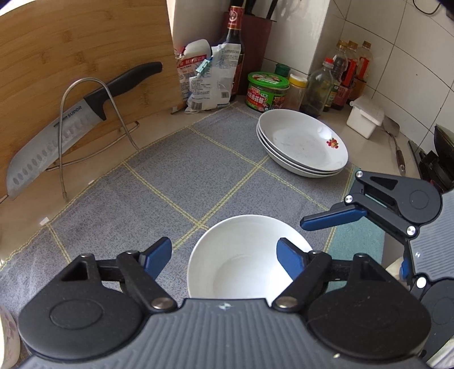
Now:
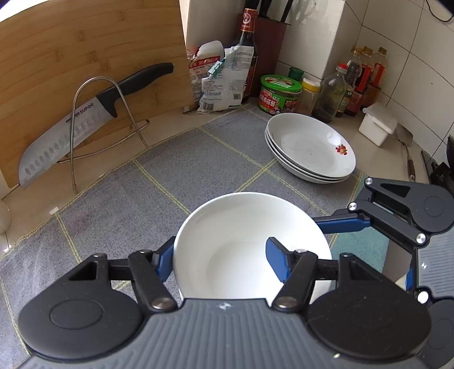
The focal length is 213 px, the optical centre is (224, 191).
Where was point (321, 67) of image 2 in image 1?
[307, 62]
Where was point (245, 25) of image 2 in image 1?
[231, 22]
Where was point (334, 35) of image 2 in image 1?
[320, 31]
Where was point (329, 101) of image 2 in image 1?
[316, 96]
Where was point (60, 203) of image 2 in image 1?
[50, 213]
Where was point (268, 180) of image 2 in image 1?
[262, 177]
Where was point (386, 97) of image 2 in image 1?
[371, 90]
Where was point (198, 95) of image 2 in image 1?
[186, 94]
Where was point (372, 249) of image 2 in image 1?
[371, 239]
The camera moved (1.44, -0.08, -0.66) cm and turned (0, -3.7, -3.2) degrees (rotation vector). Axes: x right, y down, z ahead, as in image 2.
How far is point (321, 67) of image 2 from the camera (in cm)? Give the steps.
Same point in image 1: (307, 62)
Lens distortion: too large to triangulate
Depth ≈ 45.9 cm
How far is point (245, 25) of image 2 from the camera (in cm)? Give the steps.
Same point in image 1: (231, 22)
Lens distortion: too large to triangulate
Depth ≈ 36.8 cm
